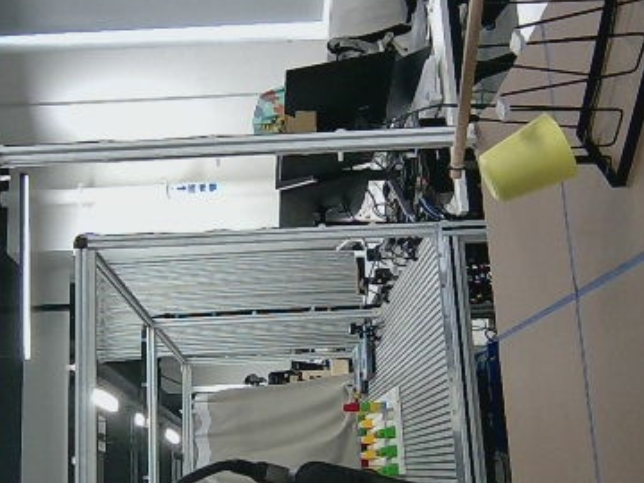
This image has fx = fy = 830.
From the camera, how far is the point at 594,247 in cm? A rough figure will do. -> 104 cm
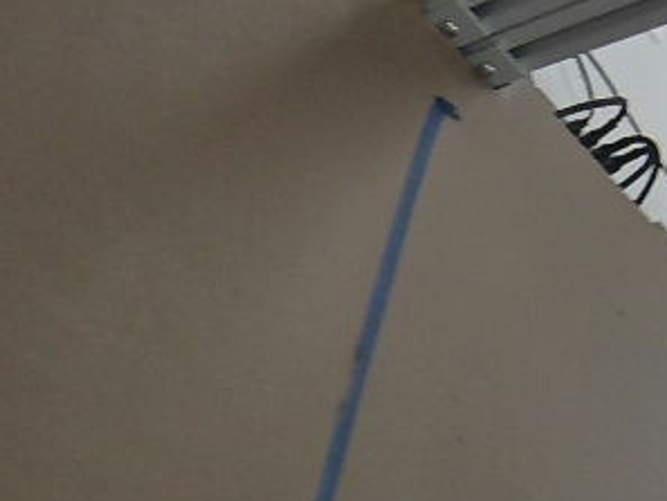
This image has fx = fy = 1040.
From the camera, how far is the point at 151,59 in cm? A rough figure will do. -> 43 cm
